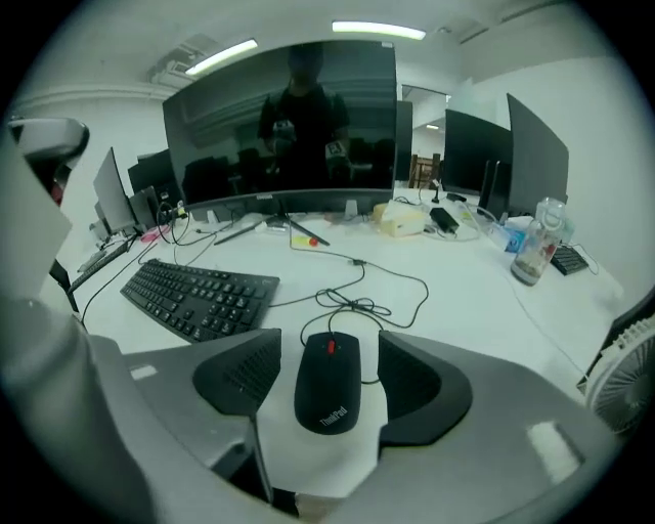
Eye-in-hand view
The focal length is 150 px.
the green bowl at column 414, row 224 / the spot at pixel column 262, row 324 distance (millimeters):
not in view
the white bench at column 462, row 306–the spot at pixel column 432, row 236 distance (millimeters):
227
